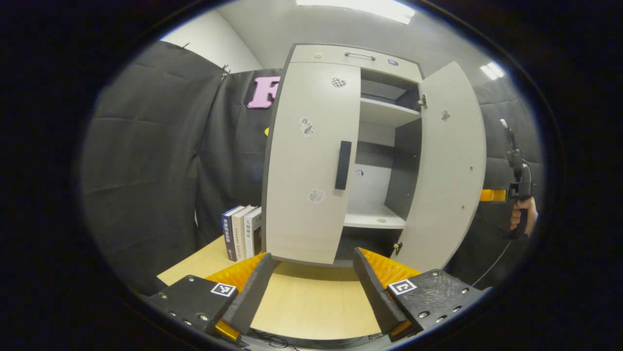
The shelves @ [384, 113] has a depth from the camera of 50.2 centimetres.
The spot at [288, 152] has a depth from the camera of 45.6 centimetres.
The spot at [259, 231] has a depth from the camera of 65.2 centimetres.
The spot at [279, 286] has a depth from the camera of 46.1 centimetres.
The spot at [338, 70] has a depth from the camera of 40.5 centimetres.
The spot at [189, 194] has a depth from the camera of 79.6 centimetres.
